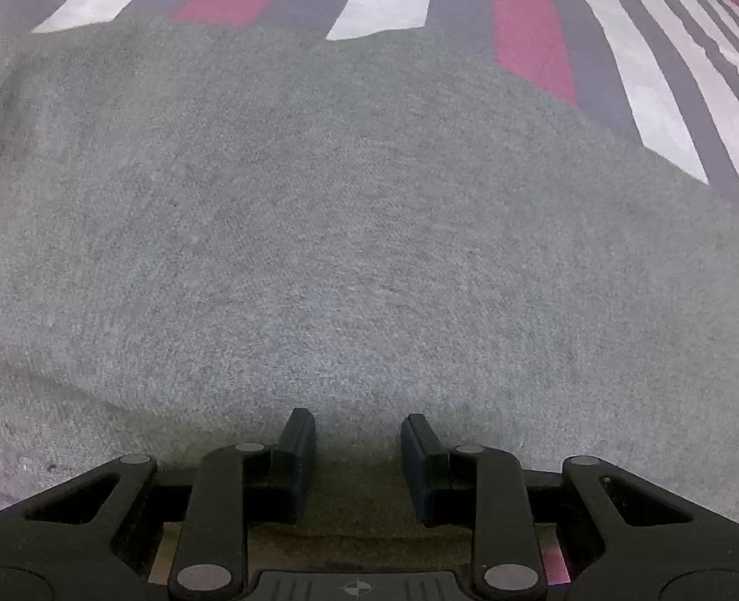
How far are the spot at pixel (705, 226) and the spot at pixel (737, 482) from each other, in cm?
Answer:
Roughly 14.1cm.
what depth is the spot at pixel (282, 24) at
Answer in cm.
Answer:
27.9cm.
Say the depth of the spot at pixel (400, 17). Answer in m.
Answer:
It's 0.306m away.
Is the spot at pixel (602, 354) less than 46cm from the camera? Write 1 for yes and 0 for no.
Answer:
1
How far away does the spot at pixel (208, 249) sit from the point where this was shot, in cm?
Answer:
17.4cm.
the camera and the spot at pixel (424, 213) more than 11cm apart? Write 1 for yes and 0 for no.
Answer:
1
